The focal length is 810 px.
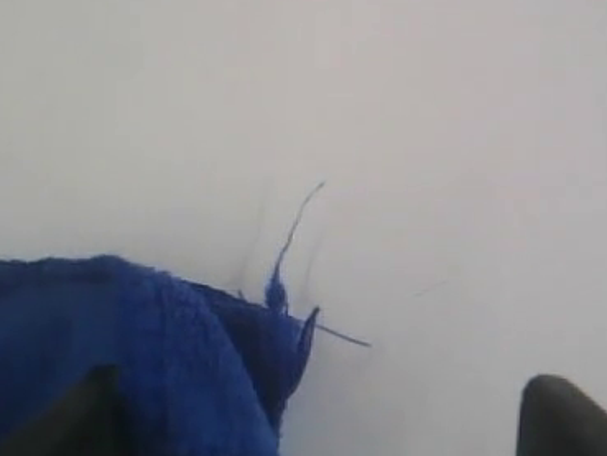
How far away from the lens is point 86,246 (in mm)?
213

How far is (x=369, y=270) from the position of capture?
207 mm

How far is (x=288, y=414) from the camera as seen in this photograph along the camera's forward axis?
0.194m

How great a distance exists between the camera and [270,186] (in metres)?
0.218

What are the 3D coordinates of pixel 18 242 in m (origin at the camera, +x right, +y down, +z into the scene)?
(-0.074, 0.004, 0.215)

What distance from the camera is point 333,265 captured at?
208 millimetres

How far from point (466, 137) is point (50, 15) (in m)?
0.128

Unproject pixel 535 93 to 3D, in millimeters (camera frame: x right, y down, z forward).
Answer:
(65, -38, 225)

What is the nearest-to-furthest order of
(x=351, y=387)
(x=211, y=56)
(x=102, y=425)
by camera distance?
(x=102, y=425)
(x=351, y=387)
(x=211, y=56)

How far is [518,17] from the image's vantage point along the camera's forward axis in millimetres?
236

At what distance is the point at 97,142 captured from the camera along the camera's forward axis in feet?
0.740

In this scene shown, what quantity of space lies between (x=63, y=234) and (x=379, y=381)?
0.297ft

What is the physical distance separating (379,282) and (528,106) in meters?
0.067

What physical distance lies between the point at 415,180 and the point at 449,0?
61 millimetres

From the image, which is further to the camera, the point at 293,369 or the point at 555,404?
the point at 293,369

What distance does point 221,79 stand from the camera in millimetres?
232

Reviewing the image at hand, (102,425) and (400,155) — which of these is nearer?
(102,425)
